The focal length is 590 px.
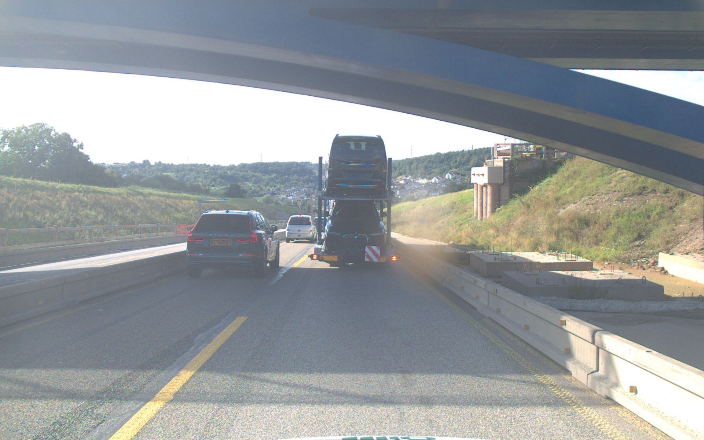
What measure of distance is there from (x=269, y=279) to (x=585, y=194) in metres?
23.5

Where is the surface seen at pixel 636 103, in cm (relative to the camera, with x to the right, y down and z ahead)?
(676, -260, 1434)

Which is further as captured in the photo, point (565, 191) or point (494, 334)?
point (565, 191)

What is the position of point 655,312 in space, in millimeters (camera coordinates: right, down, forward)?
(4856, 1498, 9645)

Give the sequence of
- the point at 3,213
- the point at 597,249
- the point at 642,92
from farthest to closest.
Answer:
the point at 3,213 > the point at 597,249 > the point at 642,92

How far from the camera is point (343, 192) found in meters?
18.9

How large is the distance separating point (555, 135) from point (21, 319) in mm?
16286

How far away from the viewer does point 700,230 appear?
2407 centimetres

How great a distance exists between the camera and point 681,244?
2414cm

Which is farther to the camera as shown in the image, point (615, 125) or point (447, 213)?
point (447, 213)

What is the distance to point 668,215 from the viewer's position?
26908 mm

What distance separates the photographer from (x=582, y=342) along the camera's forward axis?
597cm

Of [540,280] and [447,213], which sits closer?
[540,280]

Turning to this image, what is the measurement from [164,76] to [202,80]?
128cm

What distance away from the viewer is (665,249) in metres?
22.1

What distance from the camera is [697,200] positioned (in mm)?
26682

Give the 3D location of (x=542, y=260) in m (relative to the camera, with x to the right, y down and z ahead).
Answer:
(6.80, 1.53, 21.80)

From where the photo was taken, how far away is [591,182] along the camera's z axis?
3396 centimetres

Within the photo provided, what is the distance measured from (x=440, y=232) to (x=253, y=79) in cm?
2629

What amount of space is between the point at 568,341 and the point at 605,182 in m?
28.6

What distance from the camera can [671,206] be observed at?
2816cm

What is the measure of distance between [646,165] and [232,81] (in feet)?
46.1

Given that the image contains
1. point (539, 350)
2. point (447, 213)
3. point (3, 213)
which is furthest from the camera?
point (3, 213)
